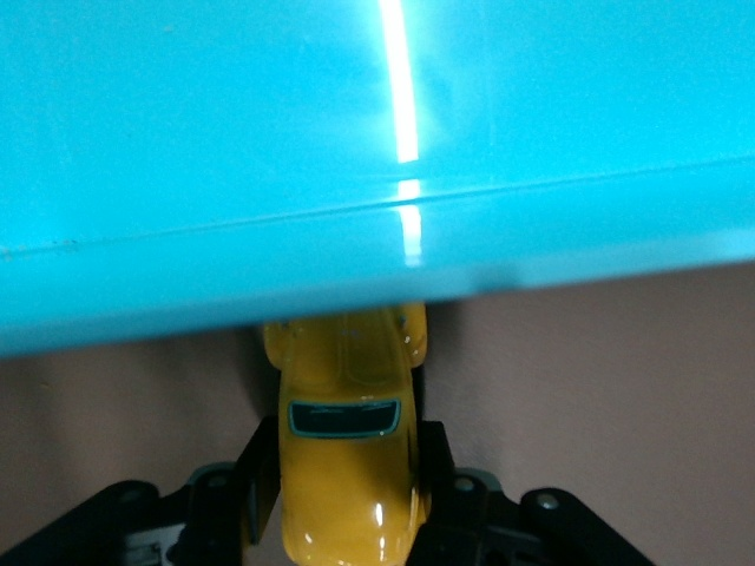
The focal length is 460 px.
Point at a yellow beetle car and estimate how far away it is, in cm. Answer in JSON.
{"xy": [349, 489], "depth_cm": 12.2}
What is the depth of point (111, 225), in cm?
15.1
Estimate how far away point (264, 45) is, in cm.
14.4
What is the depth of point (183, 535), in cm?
9.0
